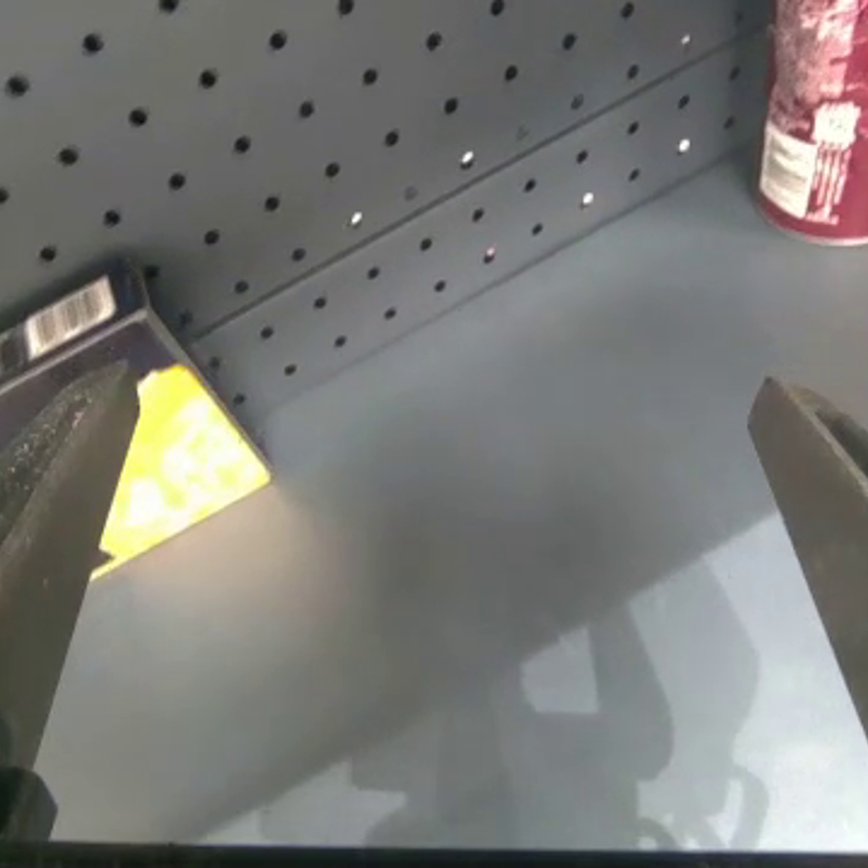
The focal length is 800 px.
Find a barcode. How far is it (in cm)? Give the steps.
Position in the image: (83, 309)
Edges: (26, 341), (111, 295)
Size in pixels = √((111 − 26)² + (341 − 295)²) = 97 px
True size ≈ 3.2 cm
Distance from the camera = focal length × true size / size in pixels = 800 × 3.2 / 97 = 26.4 cm
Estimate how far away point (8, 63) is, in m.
0.22
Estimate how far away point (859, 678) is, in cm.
9.6
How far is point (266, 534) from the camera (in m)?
0.32
